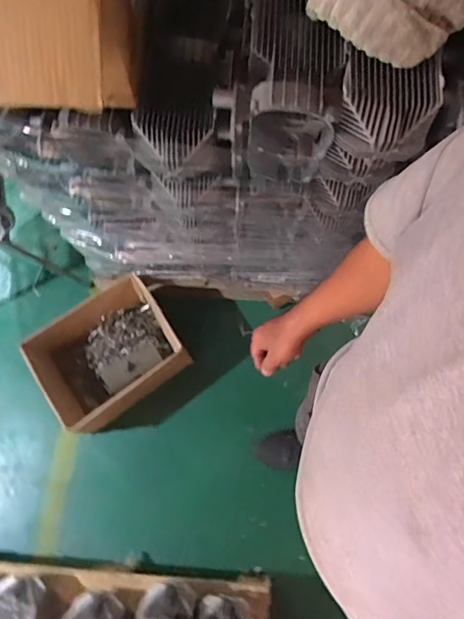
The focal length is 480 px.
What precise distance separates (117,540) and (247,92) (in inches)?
50.40

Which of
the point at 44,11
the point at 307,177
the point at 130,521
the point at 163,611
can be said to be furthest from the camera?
the point at 130,521

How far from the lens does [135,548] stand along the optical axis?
1.41 meters

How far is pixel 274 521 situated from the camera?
4.567ft

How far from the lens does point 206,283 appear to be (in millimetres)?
1474

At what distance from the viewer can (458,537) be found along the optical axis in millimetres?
218

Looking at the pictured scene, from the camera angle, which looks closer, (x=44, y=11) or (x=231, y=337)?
(x=44, y=11)

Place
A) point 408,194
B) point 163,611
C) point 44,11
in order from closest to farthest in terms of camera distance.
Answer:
point 408,194
point 44,11
point 163,611

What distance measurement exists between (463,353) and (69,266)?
1.52 meters

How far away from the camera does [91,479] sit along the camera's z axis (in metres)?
1.48

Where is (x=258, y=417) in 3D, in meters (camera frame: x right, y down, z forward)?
(0.084, 0.323, 1.474)

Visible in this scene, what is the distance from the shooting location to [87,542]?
1432mm

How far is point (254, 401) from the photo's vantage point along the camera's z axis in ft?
4.89

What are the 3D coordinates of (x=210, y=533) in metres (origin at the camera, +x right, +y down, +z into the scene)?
(-0.053, 0.624, 1.407)

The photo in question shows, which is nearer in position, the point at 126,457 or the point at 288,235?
the point at 288,235

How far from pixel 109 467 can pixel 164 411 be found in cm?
21.7

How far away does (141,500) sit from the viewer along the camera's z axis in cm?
144.0

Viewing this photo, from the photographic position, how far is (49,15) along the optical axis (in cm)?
51.3

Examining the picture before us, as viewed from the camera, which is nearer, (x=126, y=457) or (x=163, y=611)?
(x=163, y=611)

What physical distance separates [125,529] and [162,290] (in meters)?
0.69

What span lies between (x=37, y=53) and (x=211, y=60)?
1.006ft

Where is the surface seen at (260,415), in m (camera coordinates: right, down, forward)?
(0.092, 0.316, 1.479)

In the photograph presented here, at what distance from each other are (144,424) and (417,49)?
1.28 metres
